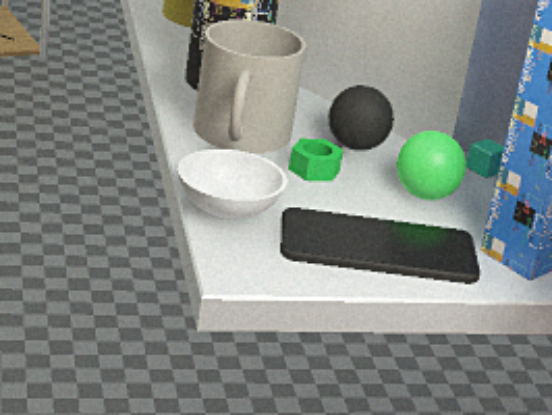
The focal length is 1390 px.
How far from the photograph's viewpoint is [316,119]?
49.41 inches

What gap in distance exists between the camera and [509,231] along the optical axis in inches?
41.39

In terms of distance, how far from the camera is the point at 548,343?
244.0 centimetres

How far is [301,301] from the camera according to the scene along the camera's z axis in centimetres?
98.3

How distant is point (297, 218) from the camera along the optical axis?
3.498ft

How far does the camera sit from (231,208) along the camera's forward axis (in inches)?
40.96
